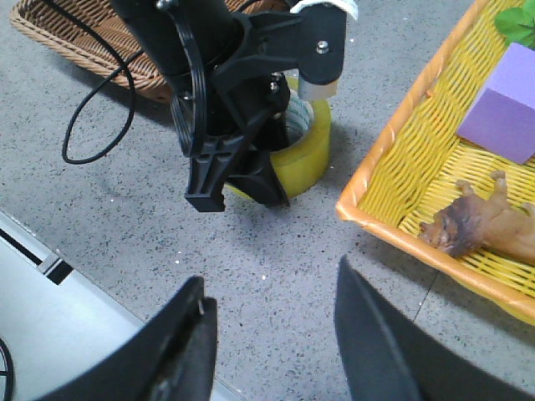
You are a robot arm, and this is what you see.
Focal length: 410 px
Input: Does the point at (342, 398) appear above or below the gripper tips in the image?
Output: below
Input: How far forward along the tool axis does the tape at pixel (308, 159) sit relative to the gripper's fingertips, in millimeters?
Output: 224 millimeters
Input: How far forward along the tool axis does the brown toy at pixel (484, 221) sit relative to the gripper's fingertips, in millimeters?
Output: 165 millimeters
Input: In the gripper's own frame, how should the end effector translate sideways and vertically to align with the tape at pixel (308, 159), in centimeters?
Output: 3 centimeters to the right; 2 centimeters down
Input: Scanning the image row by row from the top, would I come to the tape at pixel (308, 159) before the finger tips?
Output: yes
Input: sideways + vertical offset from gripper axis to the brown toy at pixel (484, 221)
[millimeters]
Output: 148 millimeters to the right; 50 millimeters down
